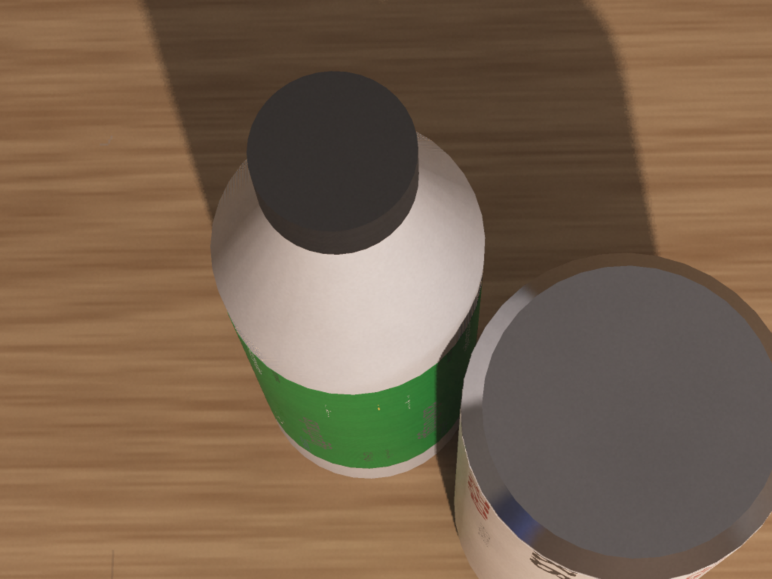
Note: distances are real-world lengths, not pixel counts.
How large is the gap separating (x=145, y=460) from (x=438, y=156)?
0.502ft

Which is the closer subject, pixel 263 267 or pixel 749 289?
pixel 263 267

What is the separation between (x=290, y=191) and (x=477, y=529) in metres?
0.111

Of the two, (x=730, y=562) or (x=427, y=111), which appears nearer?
(x=730, y=562)

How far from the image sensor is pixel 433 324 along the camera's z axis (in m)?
0.322

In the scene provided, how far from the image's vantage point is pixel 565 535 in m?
0.309

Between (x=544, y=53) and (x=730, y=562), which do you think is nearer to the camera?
(x=730, y=562)

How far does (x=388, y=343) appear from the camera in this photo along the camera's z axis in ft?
1.047

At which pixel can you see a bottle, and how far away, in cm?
(351, 274), 30.2 cm

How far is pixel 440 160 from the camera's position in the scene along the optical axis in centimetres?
32.7

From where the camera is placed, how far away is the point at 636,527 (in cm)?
30.9

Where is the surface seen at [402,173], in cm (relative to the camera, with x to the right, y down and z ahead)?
(0.3, -2.0, 28.2)

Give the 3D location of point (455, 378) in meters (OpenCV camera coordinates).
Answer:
(0.016, 0.020, 0.374)

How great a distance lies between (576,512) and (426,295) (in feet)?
0.165

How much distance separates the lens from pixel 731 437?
1.028 feet

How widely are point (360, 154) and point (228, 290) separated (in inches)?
2.20

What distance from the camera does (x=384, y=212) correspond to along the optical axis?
0.280m

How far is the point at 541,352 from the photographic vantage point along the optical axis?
0.319 metres
